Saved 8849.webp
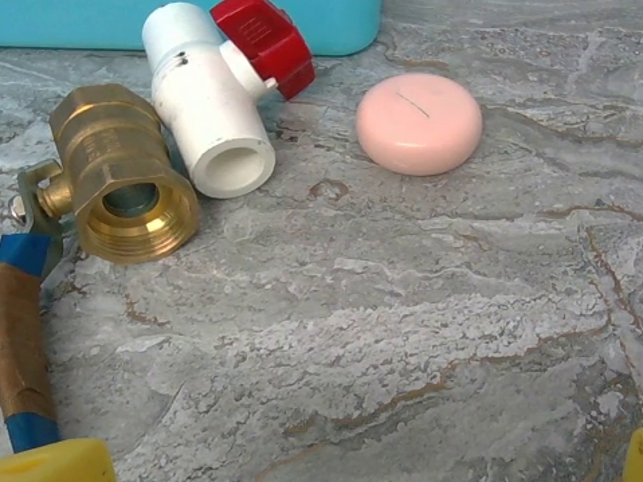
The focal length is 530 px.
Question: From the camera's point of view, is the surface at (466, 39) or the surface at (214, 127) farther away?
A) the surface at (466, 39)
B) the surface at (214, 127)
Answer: A)

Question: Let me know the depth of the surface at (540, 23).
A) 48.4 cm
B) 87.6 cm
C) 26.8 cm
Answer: C)

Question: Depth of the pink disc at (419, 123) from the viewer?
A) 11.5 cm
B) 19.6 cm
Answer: B)

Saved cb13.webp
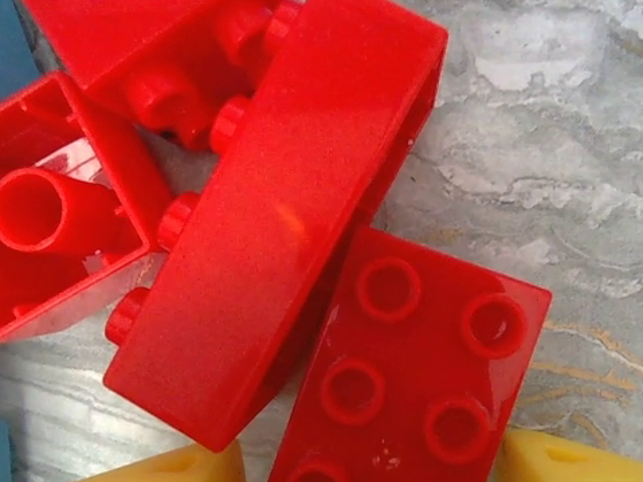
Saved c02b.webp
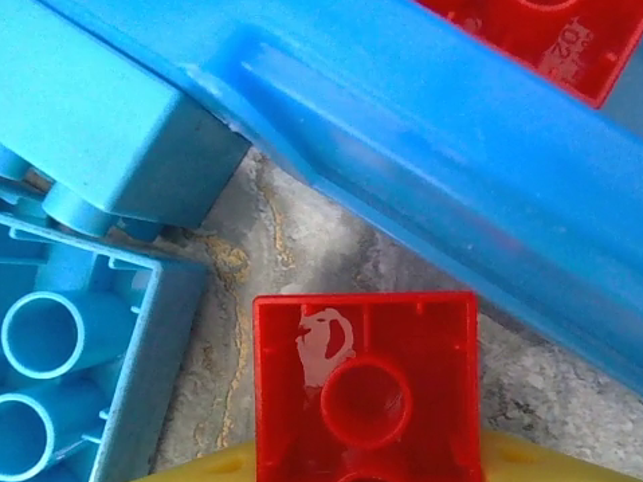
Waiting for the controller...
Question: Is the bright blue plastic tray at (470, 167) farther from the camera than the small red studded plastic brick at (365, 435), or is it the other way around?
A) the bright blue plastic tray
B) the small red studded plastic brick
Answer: B)

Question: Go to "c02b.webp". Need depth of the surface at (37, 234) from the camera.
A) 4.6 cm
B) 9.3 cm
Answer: B)

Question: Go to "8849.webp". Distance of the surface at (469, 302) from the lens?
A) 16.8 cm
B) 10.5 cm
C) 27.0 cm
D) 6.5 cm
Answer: A)

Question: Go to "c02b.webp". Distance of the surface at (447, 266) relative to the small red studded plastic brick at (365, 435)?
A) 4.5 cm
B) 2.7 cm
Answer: B)

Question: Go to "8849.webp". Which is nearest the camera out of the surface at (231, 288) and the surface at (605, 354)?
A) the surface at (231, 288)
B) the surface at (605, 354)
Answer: B)

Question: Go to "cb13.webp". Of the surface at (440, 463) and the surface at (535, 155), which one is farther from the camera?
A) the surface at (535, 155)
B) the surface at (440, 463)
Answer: A)

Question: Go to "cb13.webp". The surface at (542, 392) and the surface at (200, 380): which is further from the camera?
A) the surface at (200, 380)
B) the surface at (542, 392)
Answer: B)

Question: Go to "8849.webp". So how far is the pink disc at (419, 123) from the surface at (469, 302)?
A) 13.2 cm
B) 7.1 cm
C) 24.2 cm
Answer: B)

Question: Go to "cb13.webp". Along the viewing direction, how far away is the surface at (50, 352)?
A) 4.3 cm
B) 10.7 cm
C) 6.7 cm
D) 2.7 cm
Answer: B)

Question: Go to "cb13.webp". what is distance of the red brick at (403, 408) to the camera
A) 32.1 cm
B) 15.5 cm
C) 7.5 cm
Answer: C)

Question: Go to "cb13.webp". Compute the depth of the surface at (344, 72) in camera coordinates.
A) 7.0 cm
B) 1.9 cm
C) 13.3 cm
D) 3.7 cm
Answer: A)

